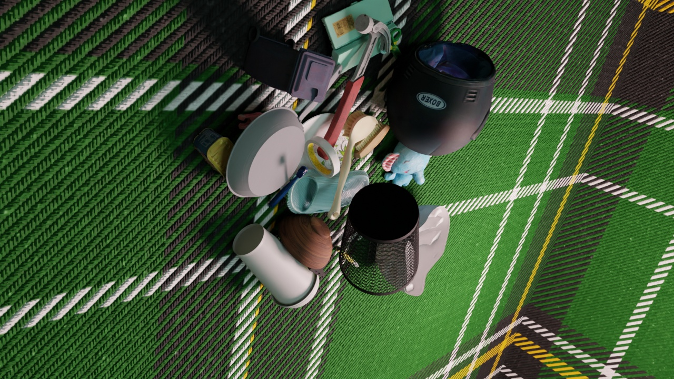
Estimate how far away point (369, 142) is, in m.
1.19
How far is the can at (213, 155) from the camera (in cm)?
91.9
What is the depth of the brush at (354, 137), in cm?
107.6
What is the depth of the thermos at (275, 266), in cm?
111.7
